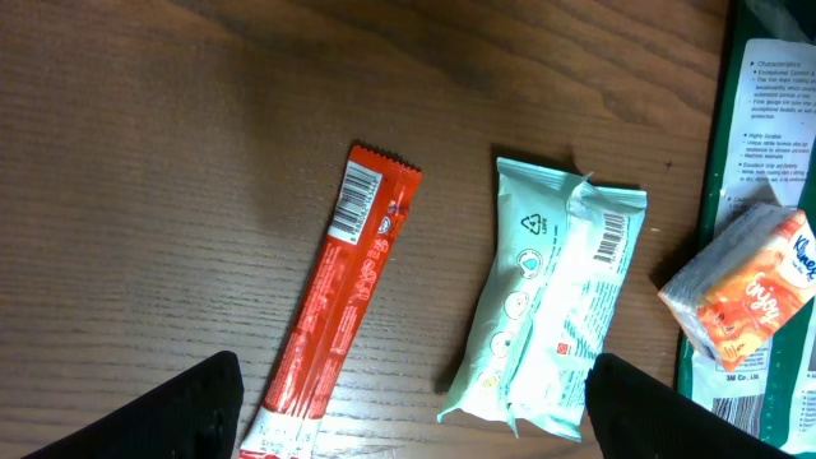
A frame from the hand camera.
<question>Suppose the red stick pack at [380, 182] leans over sideways onto the pale green pack at [570, 222]. Which side of the red stick pack at [380, 182] should be propped, right or left, camera's view?</question>
<answer>Right.</answer>
<question>Which side of the red stick pack at [380, 182], left or right as the camera sees it, would you poke so that it slides farther from the pale green pack at [570, 222]?</question>
<answer>Right.</answer>
